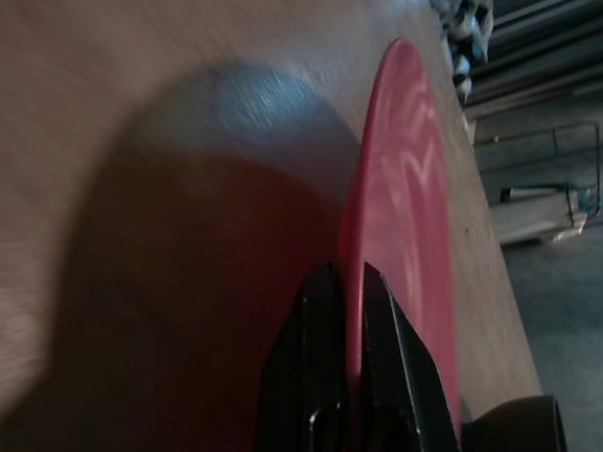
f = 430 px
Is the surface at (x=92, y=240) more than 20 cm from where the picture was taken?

no

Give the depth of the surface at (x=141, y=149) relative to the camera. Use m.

0.102

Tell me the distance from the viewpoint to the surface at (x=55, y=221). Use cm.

8.2

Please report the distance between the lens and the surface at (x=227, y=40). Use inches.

5.4

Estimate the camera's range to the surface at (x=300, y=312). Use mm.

80

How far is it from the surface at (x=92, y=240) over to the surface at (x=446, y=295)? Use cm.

19.6

